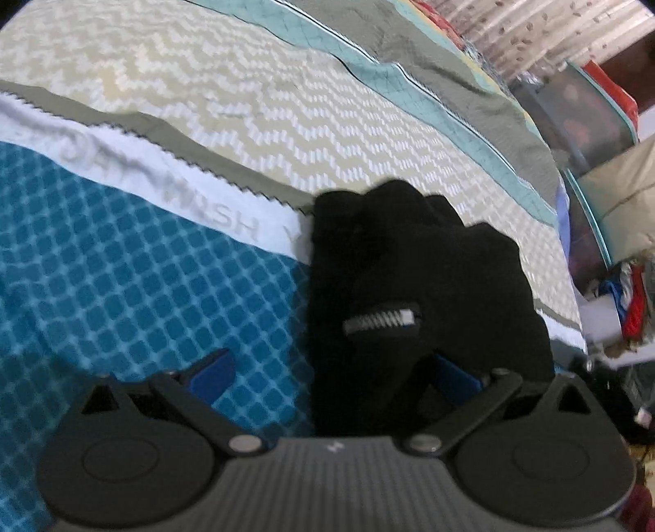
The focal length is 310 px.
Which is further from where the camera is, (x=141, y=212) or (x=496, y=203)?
(x=496, y=203)

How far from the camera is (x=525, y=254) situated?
440 mm

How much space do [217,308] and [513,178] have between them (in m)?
0.672

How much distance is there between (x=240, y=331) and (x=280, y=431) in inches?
2.08

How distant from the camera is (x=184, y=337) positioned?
0.123m

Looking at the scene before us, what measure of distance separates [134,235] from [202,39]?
0.228 m

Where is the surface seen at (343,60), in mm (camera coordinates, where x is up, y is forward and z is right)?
(296, 330, 11)

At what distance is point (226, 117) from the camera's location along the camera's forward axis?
182mm

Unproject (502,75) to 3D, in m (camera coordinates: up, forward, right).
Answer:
(0.914, 0.965, 0.736)

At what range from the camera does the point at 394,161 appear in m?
0.307

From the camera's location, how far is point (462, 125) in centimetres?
47.8

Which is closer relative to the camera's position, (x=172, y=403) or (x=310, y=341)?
(x=172, y=403)

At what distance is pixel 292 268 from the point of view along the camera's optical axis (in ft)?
0.575

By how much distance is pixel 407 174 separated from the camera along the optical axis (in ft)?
1.018

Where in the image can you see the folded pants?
(418, 286)

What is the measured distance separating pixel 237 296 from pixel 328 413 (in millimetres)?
73

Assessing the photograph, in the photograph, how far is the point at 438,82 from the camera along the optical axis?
17.53 inches

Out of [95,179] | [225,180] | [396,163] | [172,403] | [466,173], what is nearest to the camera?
[172,403]
